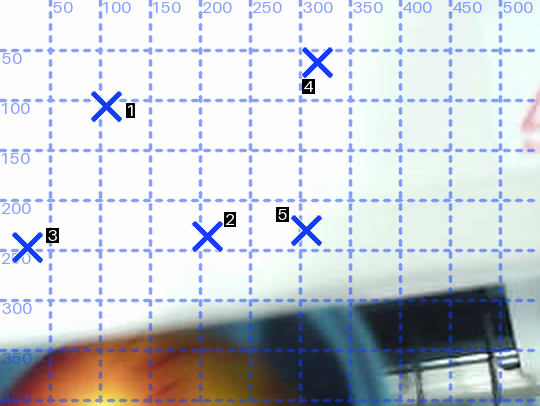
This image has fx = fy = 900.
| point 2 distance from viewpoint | 12.9 centimeters. |
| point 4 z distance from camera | 13.1 centimeters. |
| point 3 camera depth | 13.7 centimeters. |
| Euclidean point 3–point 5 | 4.2 centimeters. |
